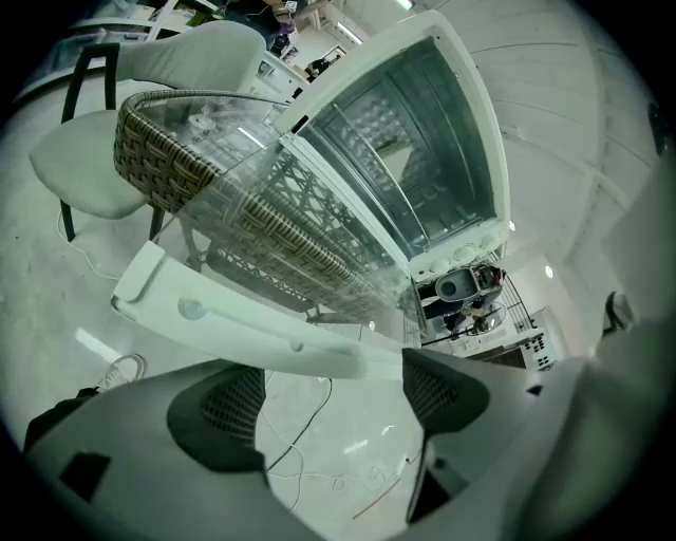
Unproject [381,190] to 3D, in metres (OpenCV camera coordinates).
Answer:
(0.132, -0.236, 0.415)

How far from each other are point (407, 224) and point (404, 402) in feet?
5.818

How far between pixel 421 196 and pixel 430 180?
0.050 m

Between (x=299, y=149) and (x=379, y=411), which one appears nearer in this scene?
(x=299, y=149)

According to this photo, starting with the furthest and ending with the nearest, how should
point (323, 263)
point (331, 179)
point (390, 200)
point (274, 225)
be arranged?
1. point (390, 200)
2. point (331, 179)
3. point (323, 263)
4. point (274, 225)

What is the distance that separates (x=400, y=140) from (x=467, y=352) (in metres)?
5.247

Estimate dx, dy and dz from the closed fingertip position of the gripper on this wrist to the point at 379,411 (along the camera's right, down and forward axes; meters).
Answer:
(0.328, 0.999, 0.853)

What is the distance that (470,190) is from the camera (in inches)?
9.77

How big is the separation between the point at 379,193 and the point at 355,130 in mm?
183

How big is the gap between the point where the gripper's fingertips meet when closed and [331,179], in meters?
0.195

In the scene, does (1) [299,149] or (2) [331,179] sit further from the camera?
(2) [331,179]

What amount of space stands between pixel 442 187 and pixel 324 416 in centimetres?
103.2

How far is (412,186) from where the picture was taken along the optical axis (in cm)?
36.3

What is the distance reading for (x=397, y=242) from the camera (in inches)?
13.43

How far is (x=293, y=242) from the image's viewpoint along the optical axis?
12.7cm

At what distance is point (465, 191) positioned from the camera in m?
0.265

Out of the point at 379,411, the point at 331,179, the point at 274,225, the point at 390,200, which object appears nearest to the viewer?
the point at 274,225

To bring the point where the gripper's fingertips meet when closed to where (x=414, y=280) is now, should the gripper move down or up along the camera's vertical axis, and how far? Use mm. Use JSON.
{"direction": "up", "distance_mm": 36}

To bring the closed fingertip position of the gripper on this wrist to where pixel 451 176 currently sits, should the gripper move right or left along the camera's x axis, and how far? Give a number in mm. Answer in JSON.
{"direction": "right", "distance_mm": 253}

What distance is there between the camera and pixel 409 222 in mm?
371

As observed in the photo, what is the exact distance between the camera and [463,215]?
0.894ft

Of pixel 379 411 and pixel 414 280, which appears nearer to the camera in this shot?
pixel 414 280

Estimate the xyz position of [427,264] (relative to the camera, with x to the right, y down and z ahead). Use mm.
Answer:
(198, -19, 316)

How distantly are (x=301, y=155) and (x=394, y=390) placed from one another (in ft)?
5.766

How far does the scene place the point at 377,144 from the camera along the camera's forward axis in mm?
325

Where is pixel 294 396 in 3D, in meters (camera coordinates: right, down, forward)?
(-0.181, 0.542, 0.585)

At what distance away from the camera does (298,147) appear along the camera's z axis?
0.159m
